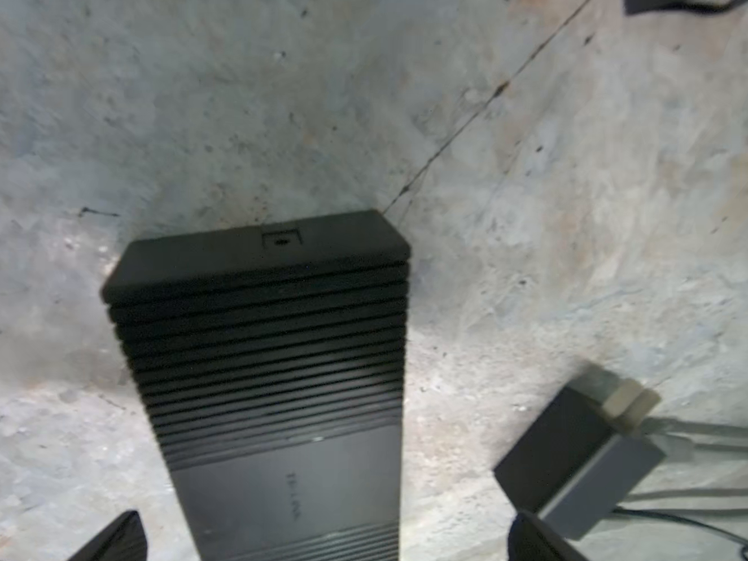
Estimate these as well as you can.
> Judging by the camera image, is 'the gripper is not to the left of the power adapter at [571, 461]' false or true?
false
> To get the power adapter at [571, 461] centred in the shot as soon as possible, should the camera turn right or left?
right
